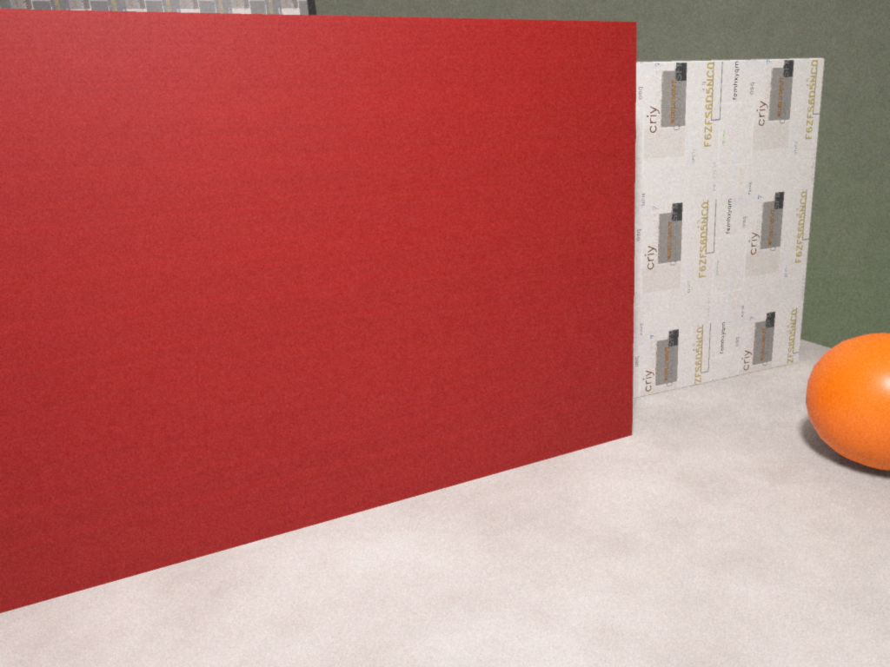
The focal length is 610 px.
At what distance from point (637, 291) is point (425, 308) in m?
0.167

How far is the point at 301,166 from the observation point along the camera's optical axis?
0.827 feet

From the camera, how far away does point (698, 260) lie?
400mm

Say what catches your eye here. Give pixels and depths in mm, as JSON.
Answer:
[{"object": "box", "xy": [721, 216], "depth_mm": 398}]

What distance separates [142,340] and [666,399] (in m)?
0.315

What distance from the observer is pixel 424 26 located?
0.259m

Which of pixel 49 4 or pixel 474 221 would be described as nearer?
pixel 474 221

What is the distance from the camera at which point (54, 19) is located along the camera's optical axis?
0.210 metres

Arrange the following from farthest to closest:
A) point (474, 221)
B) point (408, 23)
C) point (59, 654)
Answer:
point (474, 221)
point (408, 23)
point (59, 654)

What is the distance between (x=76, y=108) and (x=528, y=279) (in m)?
0.201

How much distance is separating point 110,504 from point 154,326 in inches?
3.02

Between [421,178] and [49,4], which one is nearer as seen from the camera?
[421,178]

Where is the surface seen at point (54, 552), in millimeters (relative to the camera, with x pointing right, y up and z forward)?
(-158, -89, 247)

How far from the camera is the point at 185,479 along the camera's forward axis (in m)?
0.261

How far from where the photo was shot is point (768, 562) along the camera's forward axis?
0.241 m

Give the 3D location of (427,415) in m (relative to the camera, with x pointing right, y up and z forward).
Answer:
(-0.009, -0.040, 0.301)

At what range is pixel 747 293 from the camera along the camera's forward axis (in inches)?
16.55

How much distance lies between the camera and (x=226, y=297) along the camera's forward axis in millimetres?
252
